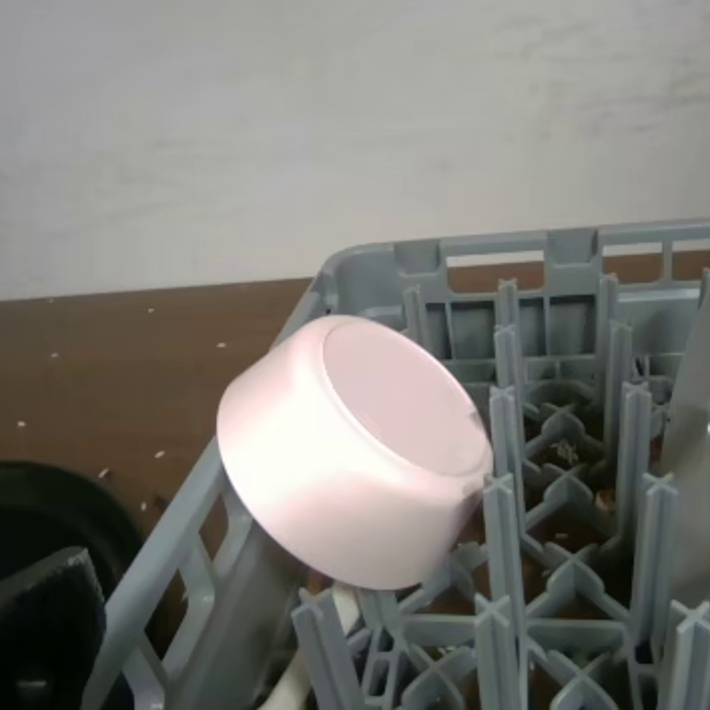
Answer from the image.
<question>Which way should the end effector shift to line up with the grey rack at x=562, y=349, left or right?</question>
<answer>right</answer>
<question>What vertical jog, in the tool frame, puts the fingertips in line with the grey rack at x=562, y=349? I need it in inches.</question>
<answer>down by 4.4 in</answer>
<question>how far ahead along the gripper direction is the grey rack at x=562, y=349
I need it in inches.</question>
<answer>~12.8 in</answer>
